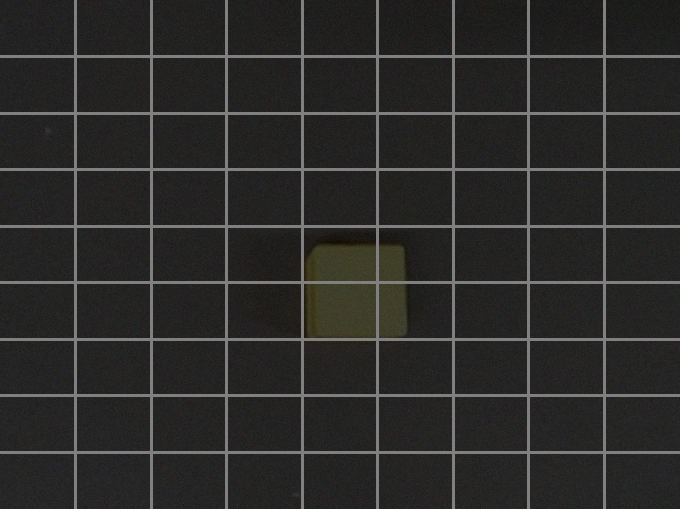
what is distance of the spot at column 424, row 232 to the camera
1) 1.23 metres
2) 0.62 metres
2) 0.62 metres
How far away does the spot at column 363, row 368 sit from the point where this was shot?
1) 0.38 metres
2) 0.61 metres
2) 0.61 metres
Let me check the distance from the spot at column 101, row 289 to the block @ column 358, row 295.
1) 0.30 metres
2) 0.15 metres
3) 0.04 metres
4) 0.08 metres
2) 0.15 metres
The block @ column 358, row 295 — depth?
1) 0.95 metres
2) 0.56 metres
2) 0.56 metres
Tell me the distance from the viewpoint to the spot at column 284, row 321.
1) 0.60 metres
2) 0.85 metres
1) 0.60 metres
